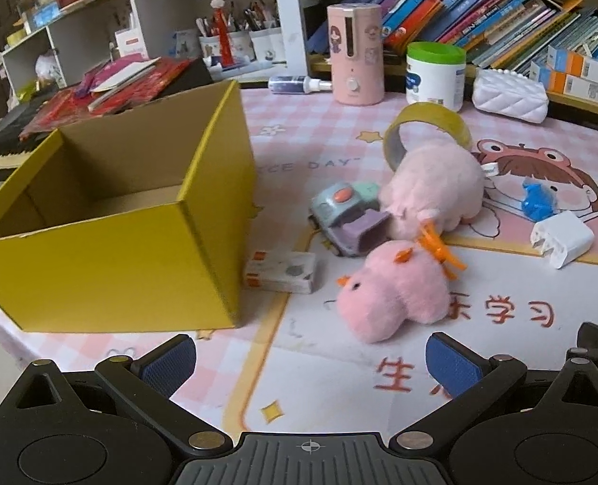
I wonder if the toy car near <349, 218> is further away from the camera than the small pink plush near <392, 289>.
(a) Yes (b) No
a
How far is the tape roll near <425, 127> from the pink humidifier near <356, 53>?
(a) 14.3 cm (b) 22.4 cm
b
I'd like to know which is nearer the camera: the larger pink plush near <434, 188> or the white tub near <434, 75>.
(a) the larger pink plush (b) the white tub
a
